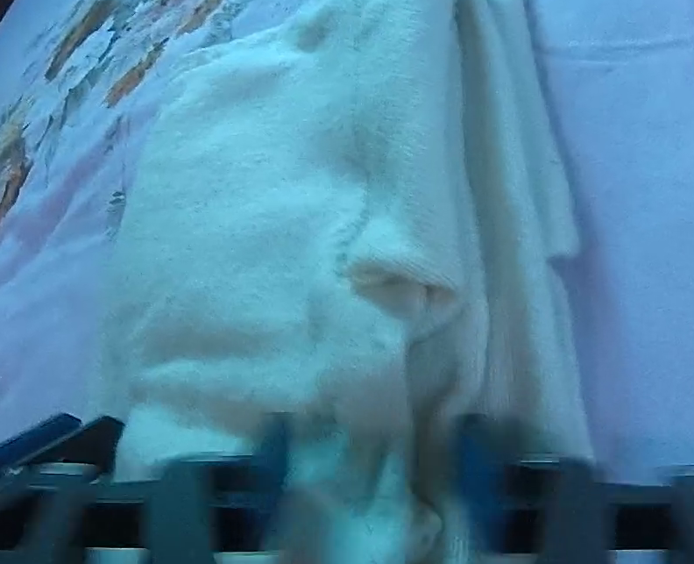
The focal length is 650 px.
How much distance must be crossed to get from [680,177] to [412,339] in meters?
0.093

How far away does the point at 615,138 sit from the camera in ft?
0.616

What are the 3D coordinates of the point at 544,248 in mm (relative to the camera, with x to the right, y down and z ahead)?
(52, -9, 167)

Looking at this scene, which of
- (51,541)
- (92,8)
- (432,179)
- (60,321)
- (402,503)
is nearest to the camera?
(51,541)

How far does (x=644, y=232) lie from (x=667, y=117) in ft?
0.135

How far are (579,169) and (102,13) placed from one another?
23.74 inches

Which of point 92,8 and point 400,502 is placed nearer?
point 400,502

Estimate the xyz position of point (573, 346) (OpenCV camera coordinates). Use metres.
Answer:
(0.057, 0.016, 0.157)

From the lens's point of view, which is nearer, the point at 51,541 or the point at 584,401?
the point at 51,541

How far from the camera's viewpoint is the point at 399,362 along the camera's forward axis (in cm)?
14.7

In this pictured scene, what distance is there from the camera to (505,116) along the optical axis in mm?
191

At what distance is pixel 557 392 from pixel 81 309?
0.270 meters

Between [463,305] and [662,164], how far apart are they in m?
0.080

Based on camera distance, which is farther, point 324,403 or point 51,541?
point 324,403

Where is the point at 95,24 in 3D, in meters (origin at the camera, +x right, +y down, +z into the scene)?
(-0.270, -0.272, 0.624)

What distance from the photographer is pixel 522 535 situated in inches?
3.64

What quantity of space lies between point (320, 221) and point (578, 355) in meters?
0.079

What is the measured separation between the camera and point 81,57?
1.933ft

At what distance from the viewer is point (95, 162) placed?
0.415 m

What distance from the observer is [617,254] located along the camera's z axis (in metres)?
0.172

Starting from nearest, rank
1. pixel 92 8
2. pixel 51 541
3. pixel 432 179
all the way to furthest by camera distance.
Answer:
1. pixel 51 541
2. pixel 432 179
3. pixel 92 8

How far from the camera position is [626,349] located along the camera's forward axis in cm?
15.8

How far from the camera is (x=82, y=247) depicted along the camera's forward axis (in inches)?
14.45
